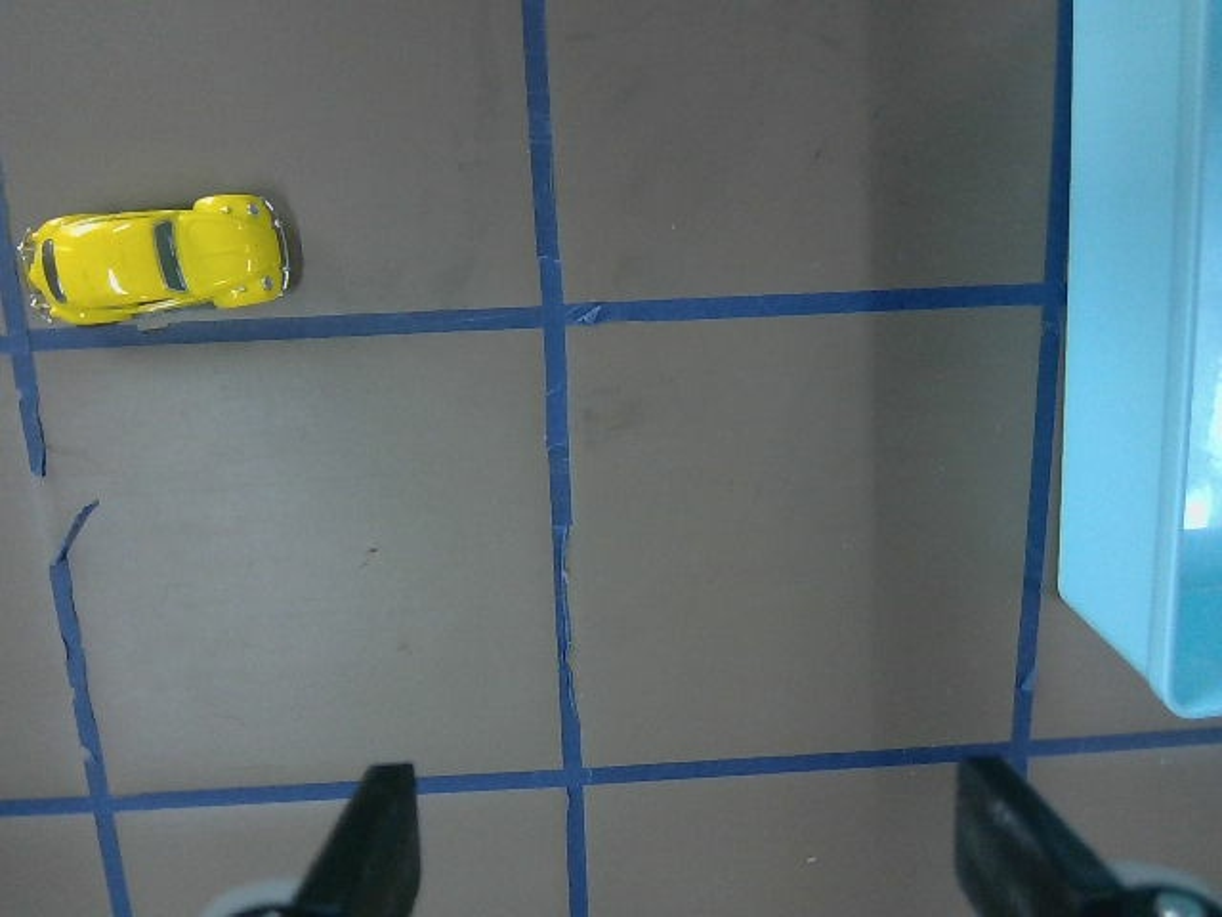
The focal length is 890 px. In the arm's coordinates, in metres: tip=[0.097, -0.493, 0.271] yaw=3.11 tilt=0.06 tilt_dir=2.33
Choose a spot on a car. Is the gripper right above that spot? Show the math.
Car: pixel (100, 268)
Spot straight below the gripper: (616, 489)
Offset right in the image ≈ -0.217 m
Offset up in the image ≈ 0.110 m
Image right, in the arm's axes = (cos(yaw), sin(yaw)) = (cos(3.11), sin(3.11)) = (-1.000, 0.032)
Image up, in the arm's axes = (-sin(yaw), cos(yaw)) = (-0.032, -1.000)
Move = offset right × image right + offset up × image up = -0.217 × (-1.000, 0.032) + 0.110 × (-0.032, -1.000) = (0.213, -0.117) m
Goal = tip + move = (0.097, -0.493) + (0.213, -0.117) = (0.310, -0.610) m
Distance to move = √(0.213² + (-0.117)²) = 0.243 m
Lined up (within 0.02 m)? 0.243 ≥ 0.02, so no
